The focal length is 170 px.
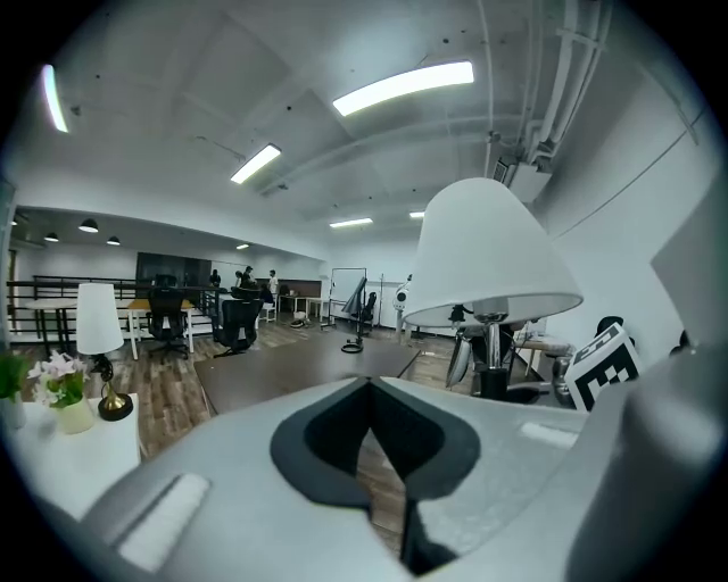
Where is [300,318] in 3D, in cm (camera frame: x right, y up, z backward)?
(-193.0, -78.9, -489.6)

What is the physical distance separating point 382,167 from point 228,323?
3251 millimetres

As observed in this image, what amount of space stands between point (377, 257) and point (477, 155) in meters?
3.288

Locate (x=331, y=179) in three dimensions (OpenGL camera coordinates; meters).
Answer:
(-0.664, 2.206, -2.950)

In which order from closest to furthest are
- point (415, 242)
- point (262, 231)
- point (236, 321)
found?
point (236, 321) < point (262, 231) < point (415, 242)

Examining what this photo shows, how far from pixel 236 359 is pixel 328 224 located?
504.9 cm

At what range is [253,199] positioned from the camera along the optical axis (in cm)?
322.5

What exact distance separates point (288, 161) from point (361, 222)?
1.853 m

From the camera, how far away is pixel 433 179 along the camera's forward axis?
8.745 feet

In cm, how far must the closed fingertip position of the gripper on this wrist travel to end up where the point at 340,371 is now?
78.5

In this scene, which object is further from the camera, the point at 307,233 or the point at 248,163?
the point at 307,233

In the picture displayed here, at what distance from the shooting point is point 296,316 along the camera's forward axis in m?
4.984

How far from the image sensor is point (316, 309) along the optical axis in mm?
5594

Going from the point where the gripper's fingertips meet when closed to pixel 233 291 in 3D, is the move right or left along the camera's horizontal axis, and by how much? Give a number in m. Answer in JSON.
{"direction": "left", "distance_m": 1.425}

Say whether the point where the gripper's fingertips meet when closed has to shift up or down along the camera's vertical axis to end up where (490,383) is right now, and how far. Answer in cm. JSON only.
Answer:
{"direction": "down", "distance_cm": 5.1}

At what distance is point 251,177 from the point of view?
2757mm

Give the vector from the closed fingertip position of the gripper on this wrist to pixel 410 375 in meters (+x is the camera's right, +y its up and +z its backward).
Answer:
(0.319, -0.564, -1.068)

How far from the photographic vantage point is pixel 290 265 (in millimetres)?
5441

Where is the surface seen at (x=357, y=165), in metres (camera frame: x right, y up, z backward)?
(-0.139, 2.193, -2.563)

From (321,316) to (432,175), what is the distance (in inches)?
181.02

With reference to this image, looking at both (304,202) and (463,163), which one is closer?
(463,163)

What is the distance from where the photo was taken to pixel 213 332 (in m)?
1.686

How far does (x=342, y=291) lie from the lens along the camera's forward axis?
4.217 metres

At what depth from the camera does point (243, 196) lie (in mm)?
3013

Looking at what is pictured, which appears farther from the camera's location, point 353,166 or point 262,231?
point 262,231

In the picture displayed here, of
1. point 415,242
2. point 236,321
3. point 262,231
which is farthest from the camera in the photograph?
point 415,242

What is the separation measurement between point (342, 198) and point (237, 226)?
7.916 feet
